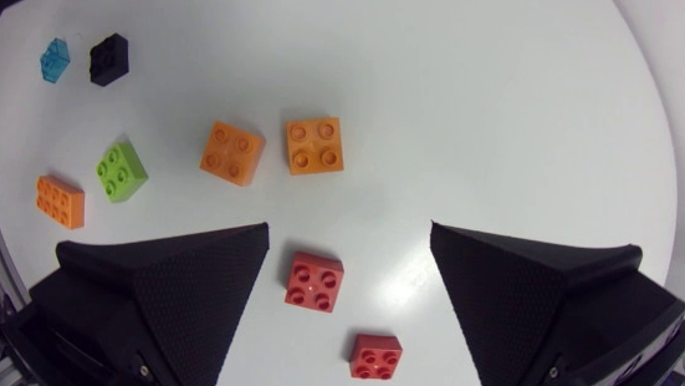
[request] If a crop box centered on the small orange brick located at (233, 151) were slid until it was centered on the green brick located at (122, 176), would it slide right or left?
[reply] Left
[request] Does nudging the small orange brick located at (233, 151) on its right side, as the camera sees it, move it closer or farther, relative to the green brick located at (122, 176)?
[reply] Closer
